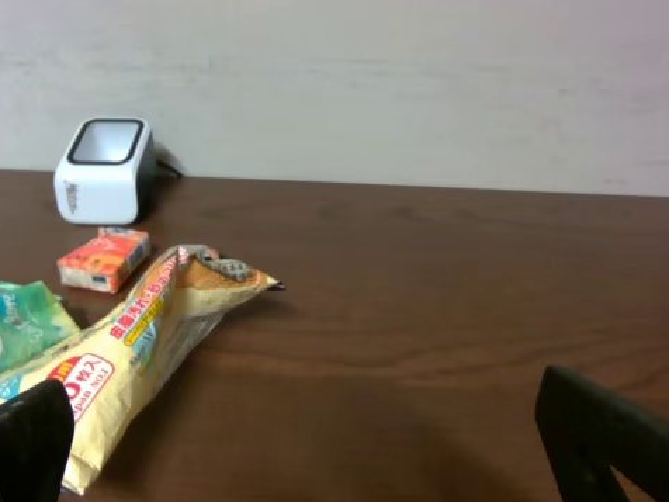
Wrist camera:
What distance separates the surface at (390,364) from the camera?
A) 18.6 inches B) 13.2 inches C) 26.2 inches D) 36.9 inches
B

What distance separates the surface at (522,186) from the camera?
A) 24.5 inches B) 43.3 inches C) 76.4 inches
A

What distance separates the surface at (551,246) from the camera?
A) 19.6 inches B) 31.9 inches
A

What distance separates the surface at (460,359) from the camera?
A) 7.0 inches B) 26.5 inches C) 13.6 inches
C

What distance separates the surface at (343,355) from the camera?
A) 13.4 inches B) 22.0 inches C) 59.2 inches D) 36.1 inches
A

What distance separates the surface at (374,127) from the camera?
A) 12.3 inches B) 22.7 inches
B

